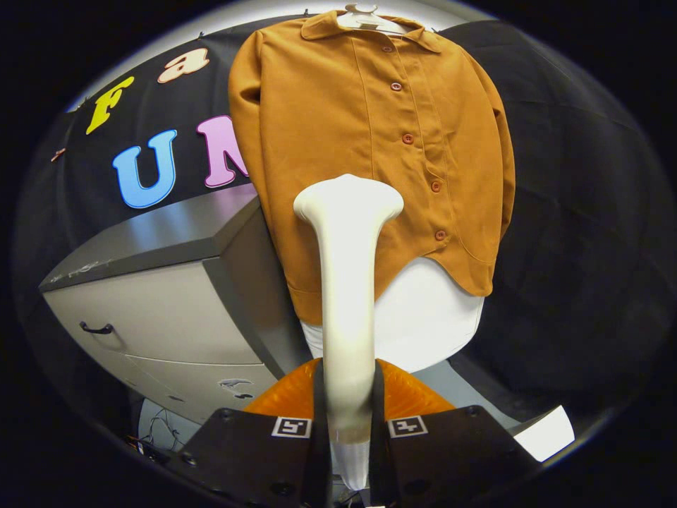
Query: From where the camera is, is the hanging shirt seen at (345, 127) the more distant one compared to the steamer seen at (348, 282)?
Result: Yes.
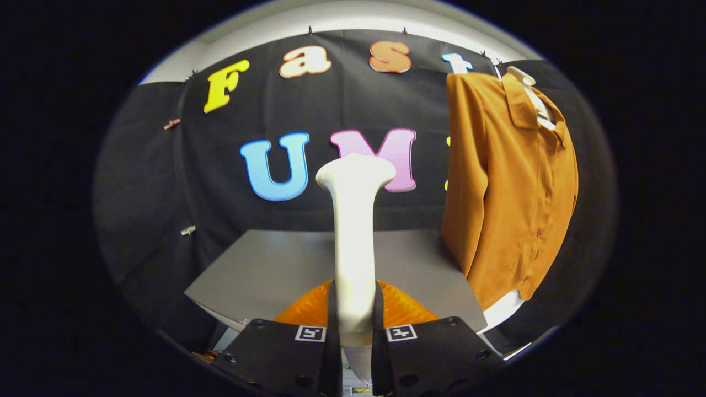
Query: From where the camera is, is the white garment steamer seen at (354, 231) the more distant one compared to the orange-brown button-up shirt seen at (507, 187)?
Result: No.
